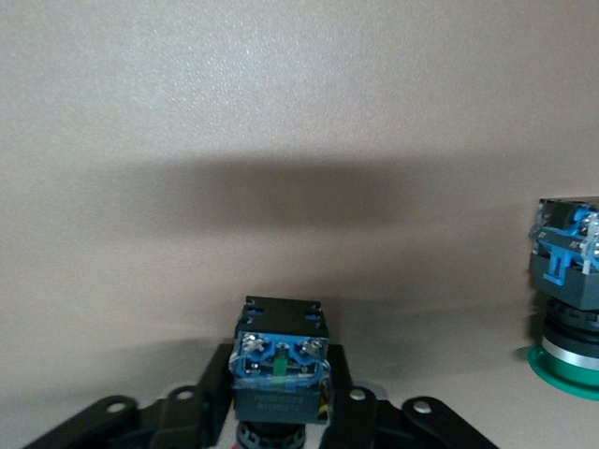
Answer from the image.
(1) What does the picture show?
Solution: A black gripper holds a black and blue switch-like part above a plain pale surface, with a similar part with a green base at the right.
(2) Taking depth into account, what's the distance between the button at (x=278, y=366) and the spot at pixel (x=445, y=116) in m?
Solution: Roughly 0.111 meters
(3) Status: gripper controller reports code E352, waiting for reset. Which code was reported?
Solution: E352
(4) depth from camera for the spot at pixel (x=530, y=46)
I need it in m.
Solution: Roughly 0.133 meters
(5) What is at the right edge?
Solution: It is a black and blue electrical push-button switch with a green base.
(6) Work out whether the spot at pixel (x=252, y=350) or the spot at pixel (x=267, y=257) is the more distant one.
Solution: The spot at pixel (x=267, y=257)
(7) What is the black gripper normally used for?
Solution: Grasping and holding objects
